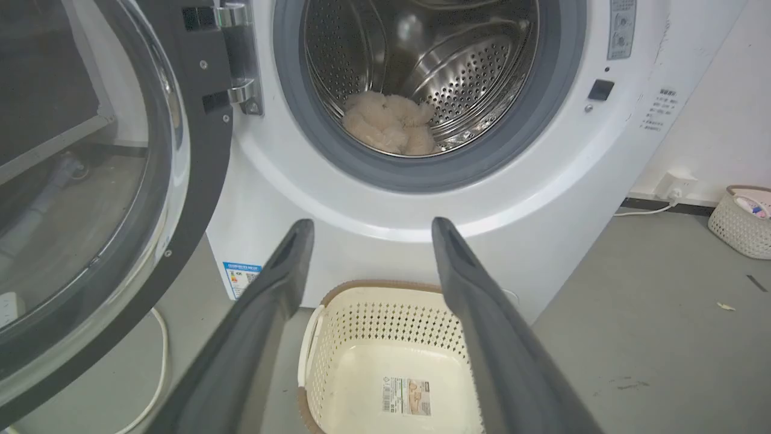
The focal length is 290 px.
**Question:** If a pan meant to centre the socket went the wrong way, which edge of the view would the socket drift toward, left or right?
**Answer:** Right

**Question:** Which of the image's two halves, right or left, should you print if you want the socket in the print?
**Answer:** Right

